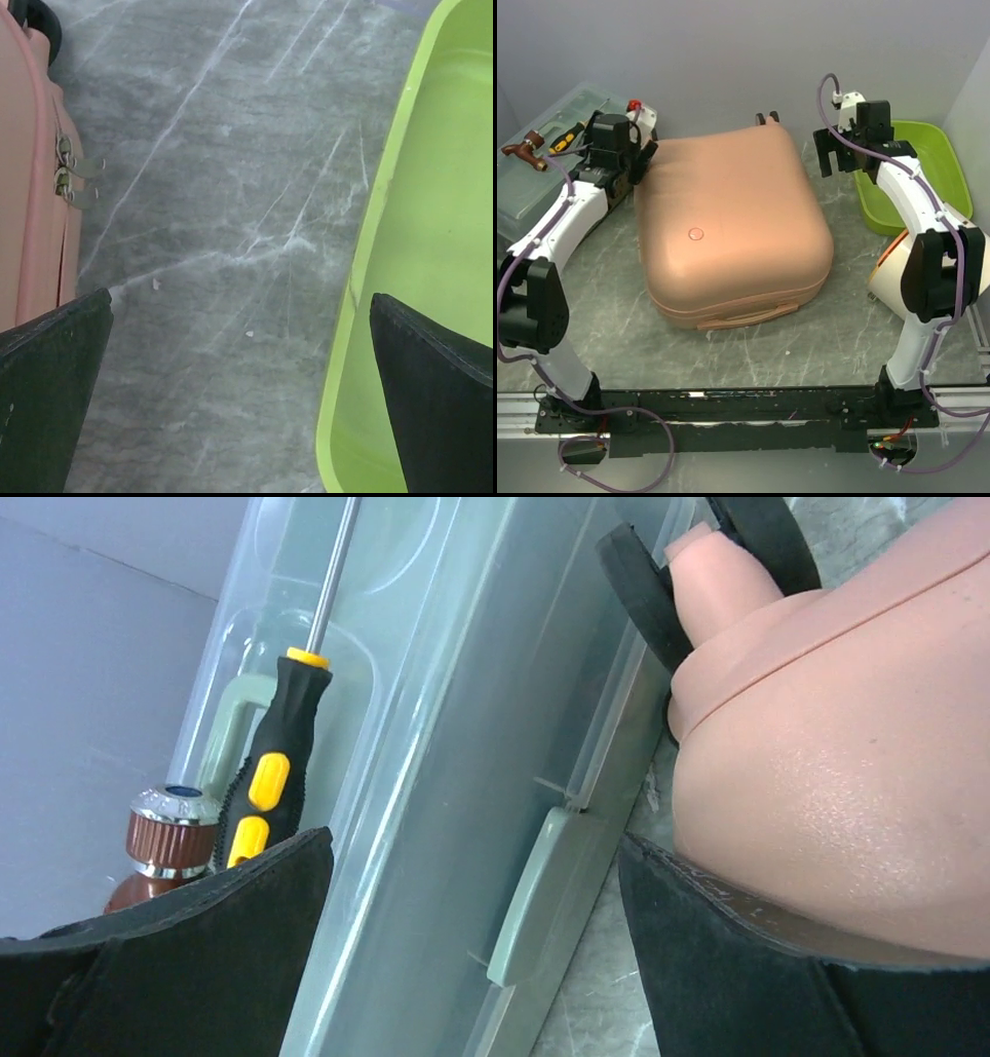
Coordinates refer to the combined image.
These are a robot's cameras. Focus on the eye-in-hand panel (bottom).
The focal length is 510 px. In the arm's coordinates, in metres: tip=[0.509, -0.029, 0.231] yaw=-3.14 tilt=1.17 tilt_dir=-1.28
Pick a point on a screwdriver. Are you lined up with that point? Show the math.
Screwdriver: pixel (267, 788)
Going straight down, the gripper lands at: (497, 842)
Error right in the picture ≈ -0.092 m
Error up in the picture ≈ 0.021 m
Picture right, in the arm's axes = (cos(yaw), sin(yaw)) = (cos(-3.14), sin(-3.14)) = (-1.000, -0.002)
Picture up, in the arm's axes = (-sin(yaw), cos(yaw)) = (0.002, -1.000)
Move = error right × picture right + error up × picture up = -0.092 × (-1.000, -0.002) + 0.021 × (0.002, -1.000) = (0.092, -0.021) m
New position = tip + move = (0.509, -0.029) + (0.092, -0.021) = (0.601, -0.050) m
Length of the move = √(0.092² + (-0.021)²) = 0.094 m
Lined up (within 0.02 m)? 0.094 ≥ 0.02, so no
